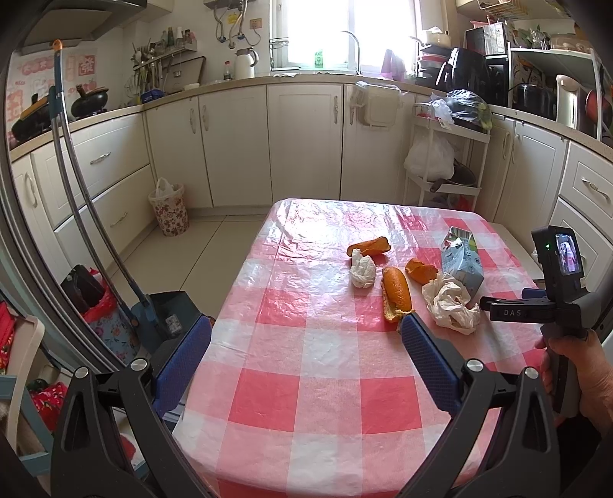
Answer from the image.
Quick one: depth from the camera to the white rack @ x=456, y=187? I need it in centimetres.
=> Its depth is about 89.2 cm.
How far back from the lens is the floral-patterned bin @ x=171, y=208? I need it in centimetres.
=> 112.6 cm or so.
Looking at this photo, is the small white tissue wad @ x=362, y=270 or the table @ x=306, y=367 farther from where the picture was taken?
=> Farther: the small white tissue wad
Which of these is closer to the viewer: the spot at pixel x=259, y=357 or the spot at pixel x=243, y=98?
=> Going with the spot at pixel x=259, y=357.
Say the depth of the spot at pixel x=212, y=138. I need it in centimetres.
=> 108.7 cm or so.
